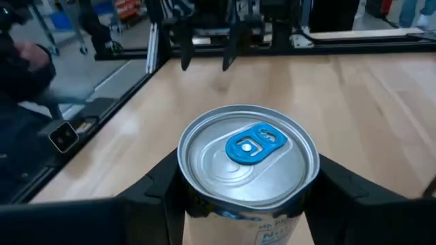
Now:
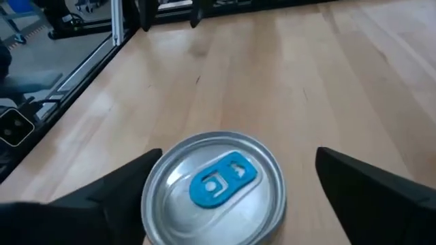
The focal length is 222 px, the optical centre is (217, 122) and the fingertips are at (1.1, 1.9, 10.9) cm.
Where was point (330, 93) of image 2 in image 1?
[330, 136]
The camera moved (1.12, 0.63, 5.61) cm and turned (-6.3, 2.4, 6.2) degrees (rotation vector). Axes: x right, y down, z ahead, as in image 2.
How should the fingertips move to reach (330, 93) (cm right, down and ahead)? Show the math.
In image 1: (330, 136)
Lens distortion: small, but there's too little parallax to triangulate reliably
Depth ≈ 29.7 cm
Right of the camera = (x - centre x) × depth / focal length = (330 - 217) × 29.7 / 222 = 15.1 cm
Down from the camera = (y - centre y) × depth / focal length = (93 - 122) × 29.7 / 222 = -3.9 cm
From the fingertips = (right, down, depth) - fingertips = (15.1, -3.9, 29.7) - (1.1, 1.9, 10.9) = (14.0, -5.8, 18.8) cm
Between the fingers? no
